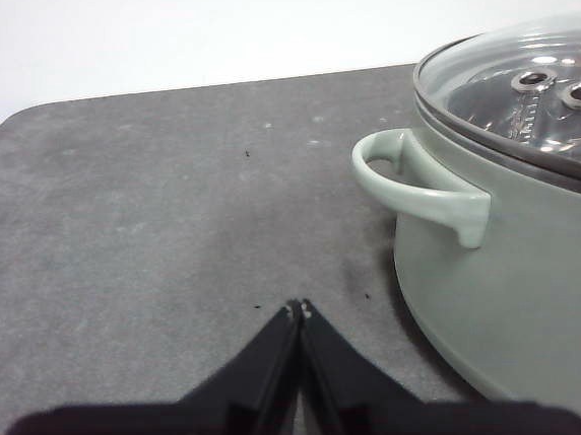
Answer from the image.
Q: what depth is the lid at (534,90) at
a) 0.26 m b) 0.08 m c) 0.04 m d) 0.14 m
A: a)
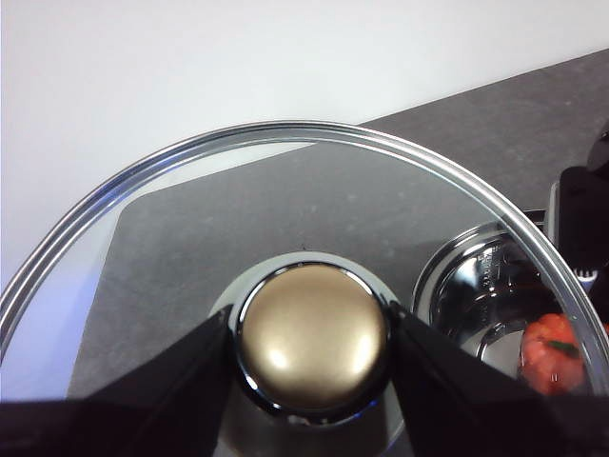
Q: what depth is the steamer at (466,276) at
a) 0.40 m b) 0.90 m c) 0.60 m d) 1.35 m
A: a)
